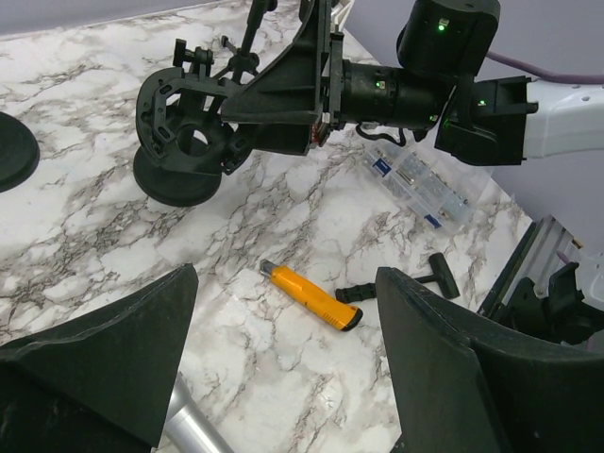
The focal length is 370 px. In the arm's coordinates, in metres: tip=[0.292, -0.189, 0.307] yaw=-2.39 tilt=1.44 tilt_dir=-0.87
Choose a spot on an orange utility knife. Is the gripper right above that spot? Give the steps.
Orange utility knife: pixel (341, 315)
Where the gripper would land: (196, 389)
Offset right in the picture ≈ 0.158 m
Offset up in the picture ≈ 0.090 m
Picture right, in the arm's axes = (cos(yaw), sin(yaw)) = (cos(-2.39), sin(-2.39)) = (-0.731, -0.683)
Picture up, in the arm's axes = (-sin(yaw), cos(yaw)) = (0.683, -0.731)
Move = offset right · picture right + offset up · picture up = 0.158 · (-0.731, -0.683) + 0.090 · (0.683, -0.731) = (-0.054, -0.174) m
Goal = tip + move = (0.292, -0.189) + (-0.054, -0.174) = (0.238, -0.363) m
Length of the move = √((-0.054)² + (-0.174)²) = 0.182 m
Lined up (within 0.02 m)? 0.182 ≥ 0.02, so no
